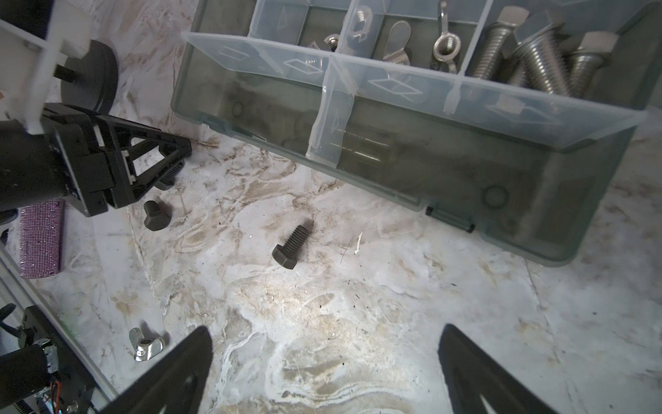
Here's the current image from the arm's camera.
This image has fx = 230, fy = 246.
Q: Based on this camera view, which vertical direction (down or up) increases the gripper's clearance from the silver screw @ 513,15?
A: Down
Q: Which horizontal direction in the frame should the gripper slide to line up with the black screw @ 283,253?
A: Left
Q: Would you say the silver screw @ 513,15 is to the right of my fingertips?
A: Yes
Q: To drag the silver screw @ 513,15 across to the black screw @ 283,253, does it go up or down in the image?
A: Down
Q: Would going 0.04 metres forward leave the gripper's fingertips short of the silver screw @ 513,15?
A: Yes
